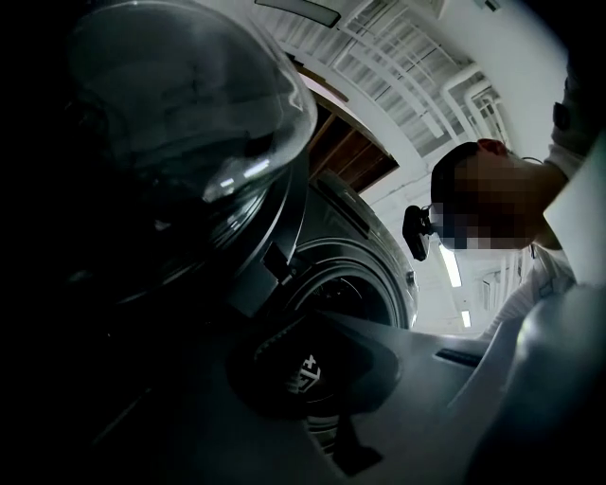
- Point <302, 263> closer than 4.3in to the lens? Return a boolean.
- False
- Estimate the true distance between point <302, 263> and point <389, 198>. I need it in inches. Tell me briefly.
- It comes to 81in.
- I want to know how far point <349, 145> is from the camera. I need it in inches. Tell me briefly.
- About 57in from the camera.
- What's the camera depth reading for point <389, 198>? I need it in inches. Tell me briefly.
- Maybe 71in.
